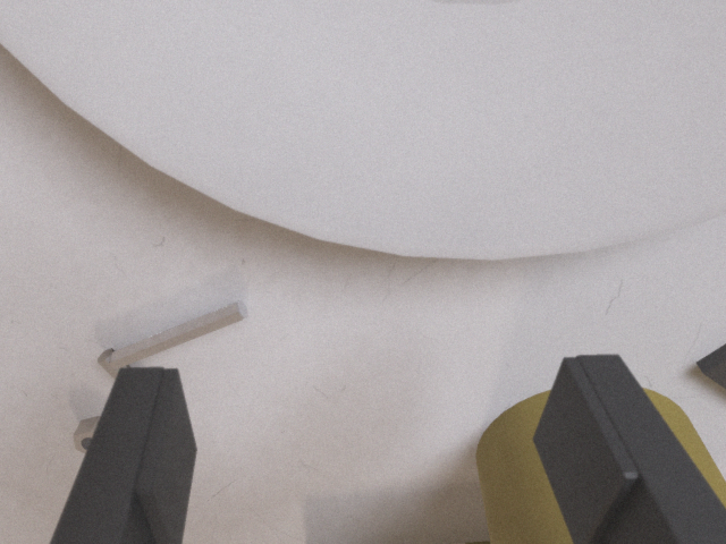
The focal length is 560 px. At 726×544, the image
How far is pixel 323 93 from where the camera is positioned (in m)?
0.107

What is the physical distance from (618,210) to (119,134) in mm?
94

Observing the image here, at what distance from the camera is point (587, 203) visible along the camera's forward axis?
111 millimetres

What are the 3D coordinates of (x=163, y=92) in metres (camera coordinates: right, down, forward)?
(-0.036, -0.033, 0.100)

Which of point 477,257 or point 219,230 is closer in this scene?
point 477,257

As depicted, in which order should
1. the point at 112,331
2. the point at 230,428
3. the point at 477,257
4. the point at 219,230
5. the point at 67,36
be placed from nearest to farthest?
the point at 67,36, the point at 477,257, the point at 219,230, the point at 112,331, the point at 230,428

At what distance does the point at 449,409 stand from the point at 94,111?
0.429 ft

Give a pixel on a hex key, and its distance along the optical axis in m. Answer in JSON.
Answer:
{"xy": [172, 337], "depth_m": 0.154}

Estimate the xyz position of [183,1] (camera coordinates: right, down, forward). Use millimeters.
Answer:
(-32, -48, 97)

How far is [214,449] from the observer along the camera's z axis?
19.1 centimetres

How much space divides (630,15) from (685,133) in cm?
2.3

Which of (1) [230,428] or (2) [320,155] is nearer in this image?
(2) [320,155]

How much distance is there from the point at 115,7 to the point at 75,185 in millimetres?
53

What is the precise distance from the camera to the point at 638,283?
0.148 metres

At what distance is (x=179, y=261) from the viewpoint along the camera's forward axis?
0.145 m

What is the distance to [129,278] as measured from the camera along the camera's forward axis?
14.8cm

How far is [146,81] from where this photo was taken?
0.098 meters

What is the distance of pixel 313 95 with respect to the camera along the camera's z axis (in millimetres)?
107
